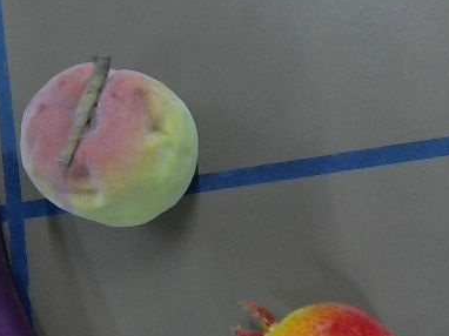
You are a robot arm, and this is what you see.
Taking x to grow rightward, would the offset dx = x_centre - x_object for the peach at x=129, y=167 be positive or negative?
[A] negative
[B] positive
[B] positive
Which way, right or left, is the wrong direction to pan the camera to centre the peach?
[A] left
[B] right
[B] right
